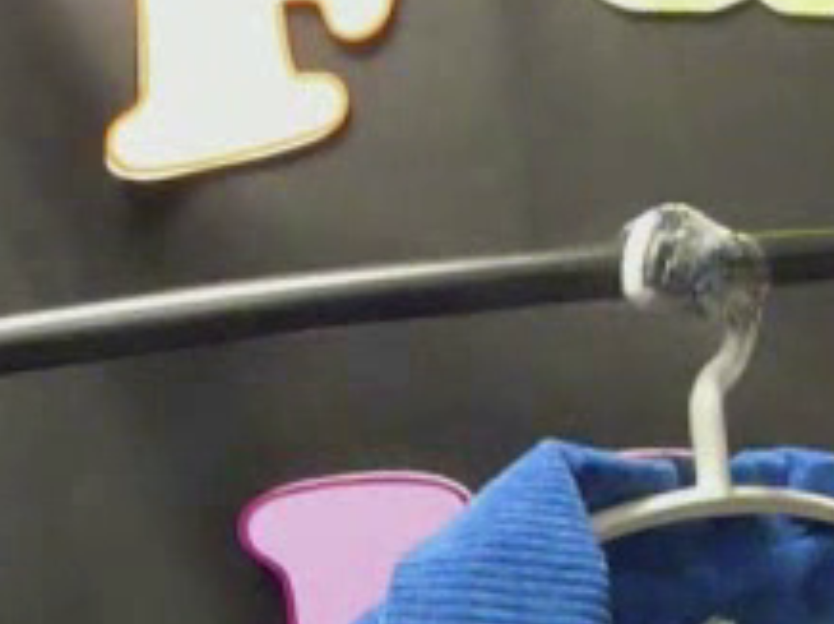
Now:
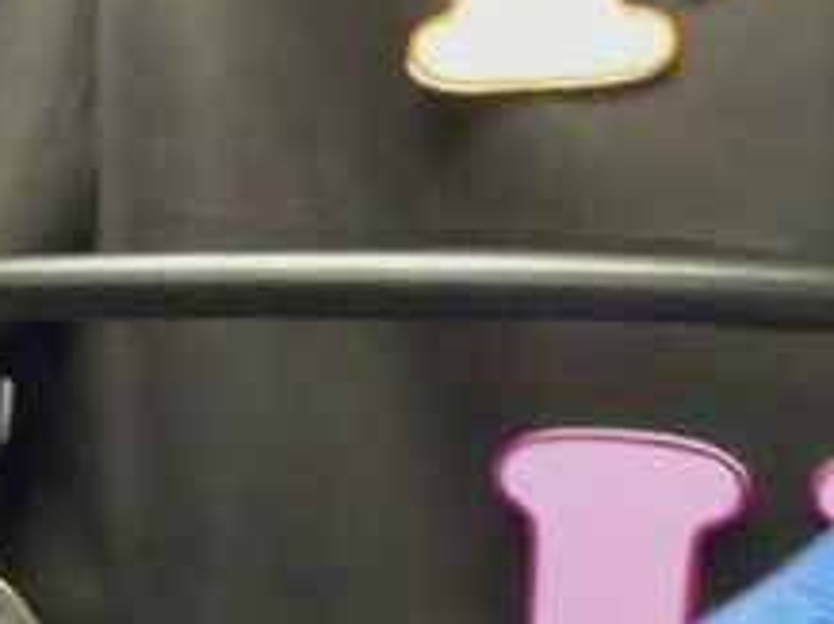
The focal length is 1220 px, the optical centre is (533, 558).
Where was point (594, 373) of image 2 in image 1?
[324, 423]
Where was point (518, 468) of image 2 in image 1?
[262, 524]
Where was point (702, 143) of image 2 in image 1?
[385, 192]
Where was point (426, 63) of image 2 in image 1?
[122, 156]
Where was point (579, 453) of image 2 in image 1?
[317, 500]
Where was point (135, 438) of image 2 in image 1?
out of view
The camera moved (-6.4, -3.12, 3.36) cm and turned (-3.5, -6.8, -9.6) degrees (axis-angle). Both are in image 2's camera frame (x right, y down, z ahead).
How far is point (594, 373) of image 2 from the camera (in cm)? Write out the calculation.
In image 1: (324, 423)
Lens distortion: too large to triangulate
Depth ≈ 71.8 cm
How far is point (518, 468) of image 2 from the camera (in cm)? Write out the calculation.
In image 1: (262, 524)
Lens distortion: too large to triangulate
Depth ≈ 71.7 cm
